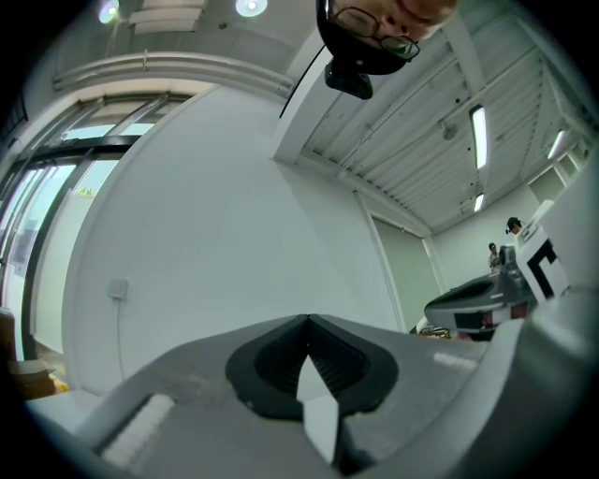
Query: is the spot at (364,230) closer than 20 inches to the camera
Result: nope
Query: is the spot at (388,128) closer than 20 inches to the camera
Result: nope
Query: is the spot at (398,197) closer than 200 inches to the camera
Result: yep
Query: is the spot at (286,307) closer than 10 inches to the camera
Result: nope
Query: is the spot at (221,189) closer than 50 inches to the camera
Result: yep
